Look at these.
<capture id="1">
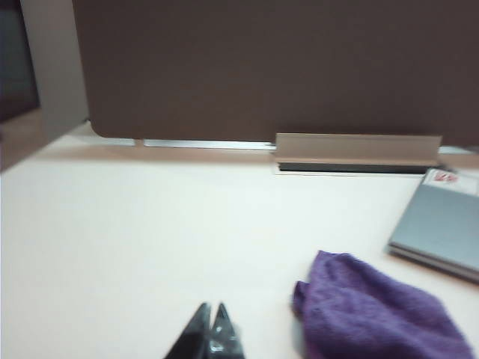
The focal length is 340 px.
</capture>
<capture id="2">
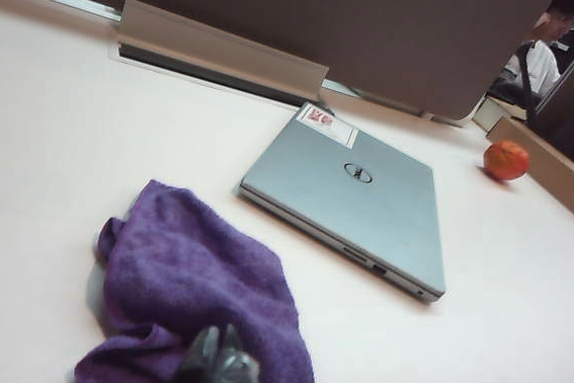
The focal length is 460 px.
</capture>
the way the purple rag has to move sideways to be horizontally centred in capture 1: left.
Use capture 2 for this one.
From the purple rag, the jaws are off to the right as seen in the photo.
